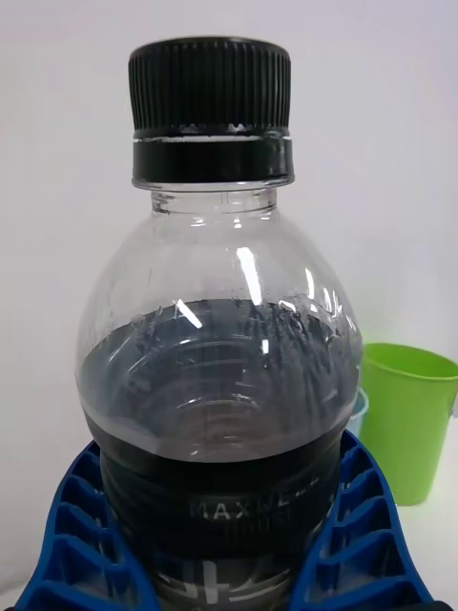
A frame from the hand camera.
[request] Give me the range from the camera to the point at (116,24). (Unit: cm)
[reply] 33.5 cm.
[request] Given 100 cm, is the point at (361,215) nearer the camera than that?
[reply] Yes.
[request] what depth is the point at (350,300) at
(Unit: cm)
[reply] 61.1 cm or so.
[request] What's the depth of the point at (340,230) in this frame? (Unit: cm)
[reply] Somewhere near 55.7 cm.
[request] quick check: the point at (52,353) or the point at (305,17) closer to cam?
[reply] The point at (52,353) is in front.
